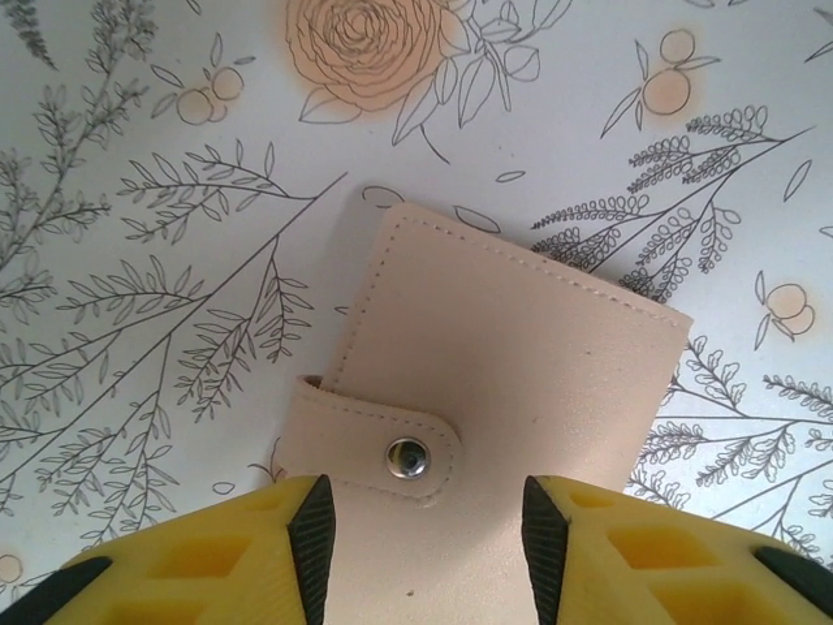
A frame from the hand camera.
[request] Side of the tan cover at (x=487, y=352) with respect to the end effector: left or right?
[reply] right
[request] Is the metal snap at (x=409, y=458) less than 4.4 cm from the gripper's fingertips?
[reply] Yep
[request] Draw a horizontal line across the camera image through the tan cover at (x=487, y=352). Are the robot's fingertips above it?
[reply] Nope
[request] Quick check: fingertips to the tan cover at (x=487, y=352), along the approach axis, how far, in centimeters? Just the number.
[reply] 3.2
